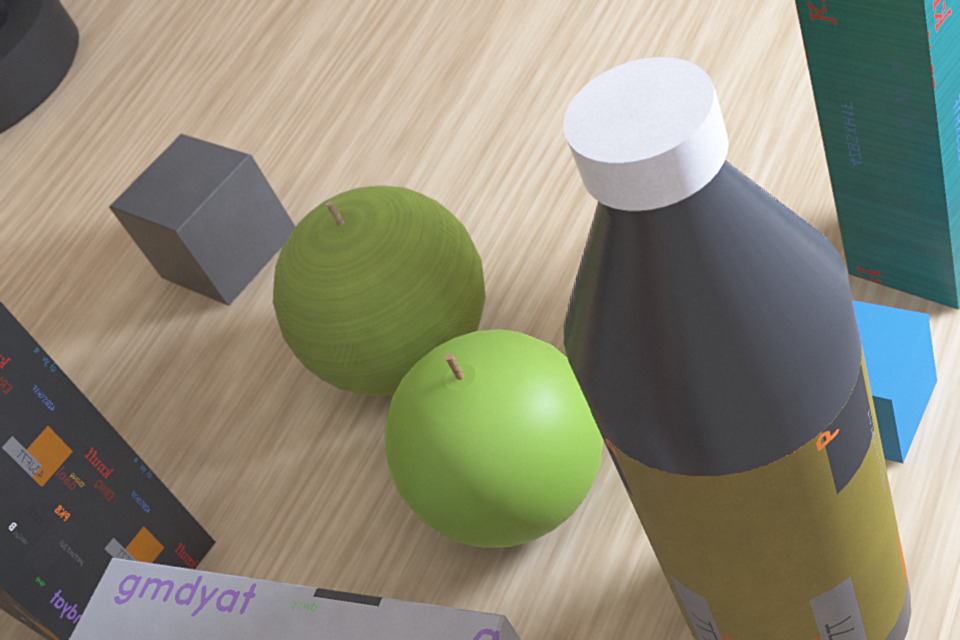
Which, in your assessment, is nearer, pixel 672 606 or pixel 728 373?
pixel 728 373

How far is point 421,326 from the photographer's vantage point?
1.508ft

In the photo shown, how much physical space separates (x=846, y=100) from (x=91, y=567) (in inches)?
11.29

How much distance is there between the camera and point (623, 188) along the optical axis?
0.834ft

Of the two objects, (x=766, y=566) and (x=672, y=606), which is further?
(x=672, y=606)

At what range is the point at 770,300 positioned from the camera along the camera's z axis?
271mm

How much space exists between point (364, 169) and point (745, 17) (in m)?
0.18

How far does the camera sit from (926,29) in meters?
0.36

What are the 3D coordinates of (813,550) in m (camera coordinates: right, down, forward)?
(0.080, 0.055, 0.318)

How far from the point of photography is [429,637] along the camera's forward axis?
33.5 cm

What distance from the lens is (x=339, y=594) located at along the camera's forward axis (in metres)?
0.35

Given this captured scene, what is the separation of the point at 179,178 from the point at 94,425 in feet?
0.54

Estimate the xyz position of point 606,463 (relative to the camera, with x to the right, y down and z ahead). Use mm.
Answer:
(43, 49, 452)

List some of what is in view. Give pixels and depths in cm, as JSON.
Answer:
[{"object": "bottle", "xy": [727, 374], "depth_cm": 27.3}]

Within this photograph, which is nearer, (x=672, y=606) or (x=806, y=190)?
(x=672, y=606)

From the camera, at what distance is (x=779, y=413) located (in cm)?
27.9

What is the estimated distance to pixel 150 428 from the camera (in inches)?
21.21

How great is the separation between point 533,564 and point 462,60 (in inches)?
11.26
